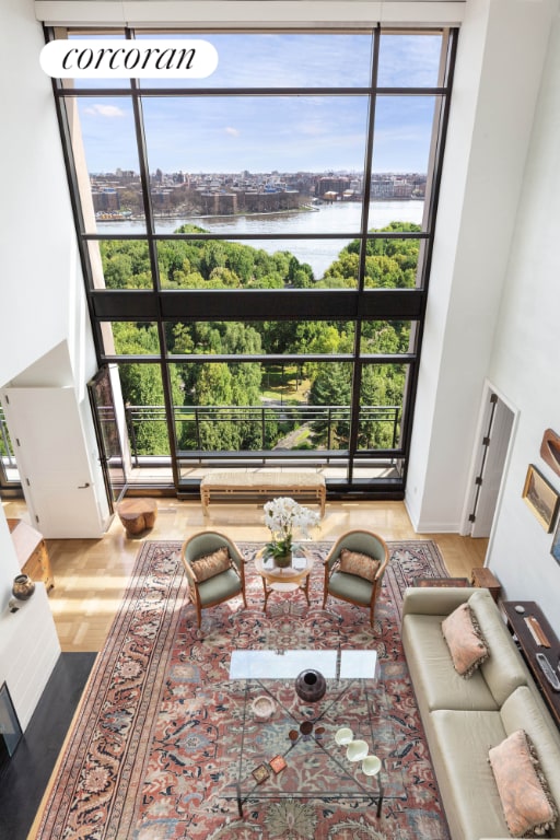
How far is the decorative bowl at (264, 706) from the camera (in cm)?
443.0
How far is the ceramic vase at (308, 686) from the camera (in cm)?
439.8
